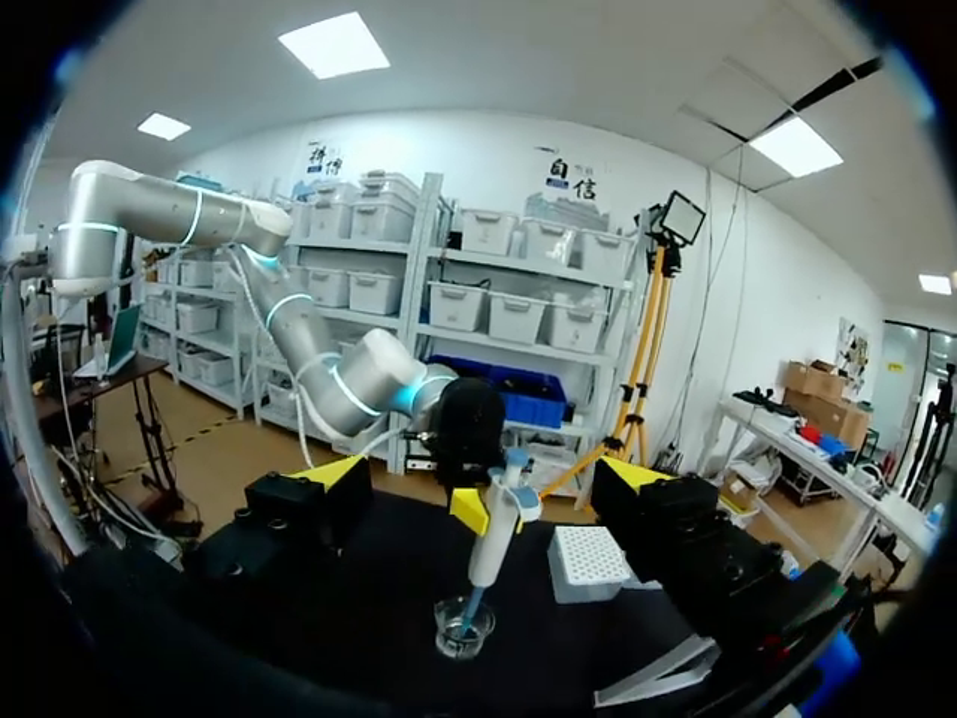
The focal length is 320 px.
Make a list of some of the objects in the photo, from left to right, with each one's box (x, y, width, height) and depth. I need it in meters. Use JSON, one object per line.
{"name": "white plastic storage bin", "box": [308, 269, 42, 39], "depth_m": 1.727}
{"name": "white plastic storage bin", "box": [348, 272, 54, 44], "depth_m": 1.696}
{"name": "white plastic storage bin", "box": [350, 194, 64, 48], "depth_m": 1.626}
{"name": "white plastic storage bin", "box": [359, 171, 60, 41], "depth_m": 1.554}
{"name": "white plastic storage bin", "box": [429, 281, 58, 51], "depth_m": 1.587}
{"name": "white plastic storage bin", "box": [462, 209, 57, 47], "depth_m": 1.549}
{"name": "white plastic storage bin", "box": [489, 292, 60, 52], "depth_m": 1.535}
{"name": "white plastic storage bin", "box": [522, 218, 54, 48], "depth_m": 1.572}
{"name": "yellow tripod", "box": [540, 245, 131, 253], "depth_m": 1.748}
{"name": "white plastic storage bin", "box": [546, 302, 61, 53], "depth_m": 1.543}
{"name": "white plastic storage bin", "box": [547, 527, 84, 77], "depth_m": 0.370}
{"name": "white plastic storage bin", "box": [579, 230, 55, 50], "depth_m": 1.525}

